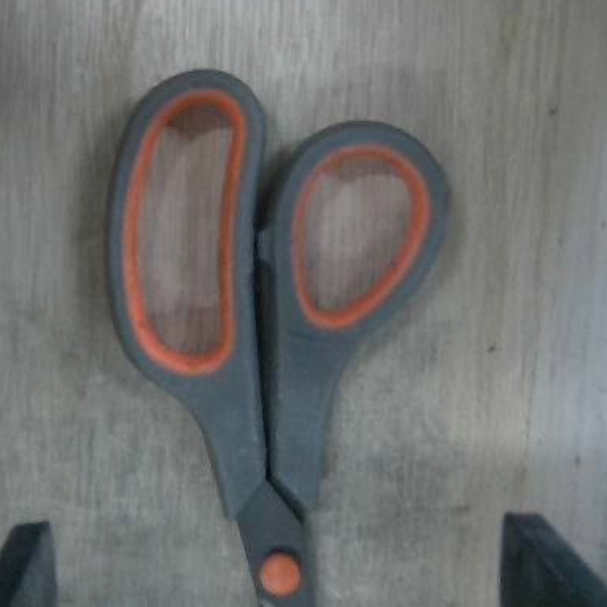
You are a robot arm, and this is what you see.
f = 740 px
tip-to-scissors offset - left 0.003 m; up 0.030 m; forward 0.012 m
